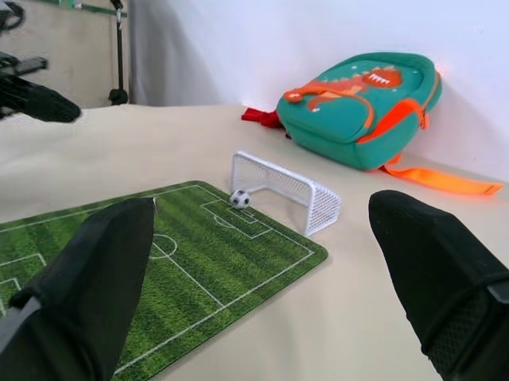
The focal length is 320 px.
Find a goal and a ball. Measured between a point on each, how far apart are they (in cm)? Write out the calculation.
Goal: pixel (286, 191), depth: about 39.3 cm
Ball: pixel (240, 199), depth: about 34.3 cm
Offset across the image: about 5.6 cm
Depth offset = 39.3 - 34.3 = 5.0 cm
Straight-line distance = sqrt(offset across the image^2 + depth offset^2) = sqrt(5.6^2 + 5.0^2) = 7.5 cm
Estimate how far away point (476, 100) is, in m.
0.58
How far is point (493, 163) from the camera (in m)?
0.58
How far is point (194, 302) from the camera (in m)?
0.21
